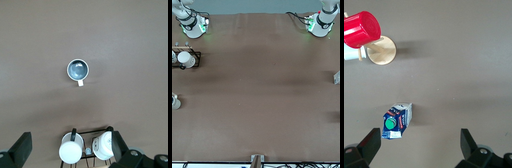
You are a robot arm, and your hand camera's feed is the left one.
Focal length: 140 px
Using the gripper's own axes, the move from the fingertips to the loop handle @ (80, 83) is 1.5 centimeters right, 1.8 centimeters up and 40.0 centimeters forward.
